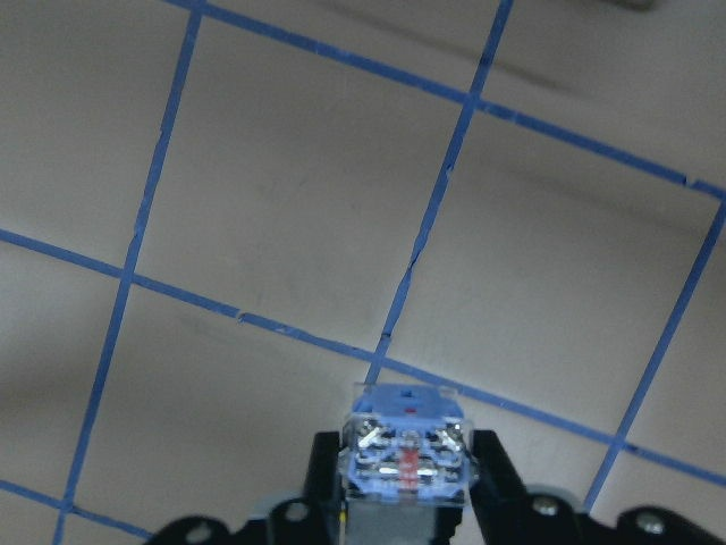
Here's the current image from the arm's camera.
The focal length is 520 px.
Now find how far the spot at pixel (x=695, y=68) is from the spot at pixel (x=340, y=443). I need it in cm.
45.5 cm

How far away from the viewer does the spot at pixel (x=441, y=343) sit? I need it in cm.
47.9 cm

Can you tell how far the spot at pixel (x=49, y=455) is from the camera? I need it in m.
0.505 m

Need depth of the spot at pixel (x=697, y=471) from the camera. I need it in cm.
49.7 cm

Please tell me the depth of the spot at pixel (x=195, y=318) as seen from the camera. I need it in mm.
478 mm

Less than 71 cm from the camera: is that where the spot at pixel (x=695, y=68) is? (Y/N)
Y

